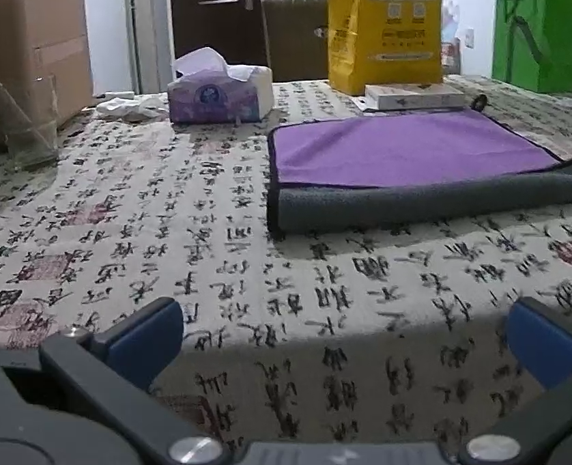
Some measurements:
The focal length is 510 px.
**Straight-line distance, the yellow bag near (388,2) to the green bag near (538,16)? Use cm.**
27.2 cm

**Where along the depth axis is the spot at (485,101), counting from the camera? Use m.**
0.656 m

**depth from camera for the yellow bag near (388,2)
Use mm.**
727 mm

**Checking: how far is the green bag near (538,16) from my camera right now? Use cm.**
73.7 cm

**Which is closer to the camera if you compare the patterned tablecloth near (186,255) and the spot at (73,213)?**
the patterned tablecloth near (186,255)

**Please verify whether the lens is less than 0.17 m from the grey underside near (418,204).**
nope

